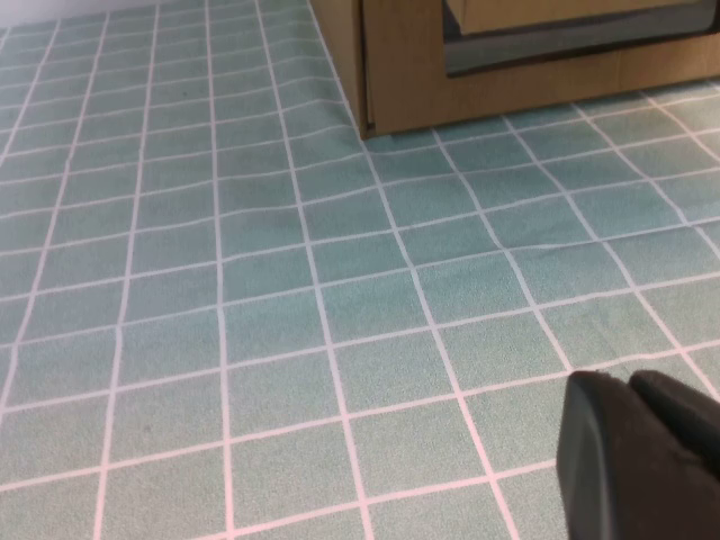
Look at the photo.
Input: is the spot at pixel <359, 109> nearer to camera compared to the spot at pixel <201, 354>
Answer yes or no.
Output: No.
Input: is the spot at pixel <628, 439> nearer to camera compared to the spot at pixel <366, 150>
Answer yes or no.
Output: Yes.
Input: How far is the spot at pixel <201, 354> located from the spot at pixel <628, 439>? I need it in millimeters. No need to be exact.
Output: 240
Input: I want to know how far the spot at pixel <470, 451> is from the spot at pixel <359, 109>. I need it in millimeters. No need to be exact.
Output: 239
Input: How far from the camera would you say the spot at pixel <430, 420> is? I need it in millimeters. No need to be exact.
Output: 269
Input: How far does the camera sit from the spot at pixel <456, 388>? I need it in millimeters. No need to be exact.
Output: 280
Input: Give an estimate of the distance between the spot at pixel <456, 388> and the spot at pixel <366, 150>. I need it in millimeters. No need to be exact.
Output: 196
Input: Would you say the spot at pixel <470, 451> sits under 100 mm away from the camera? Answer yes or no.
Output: No.
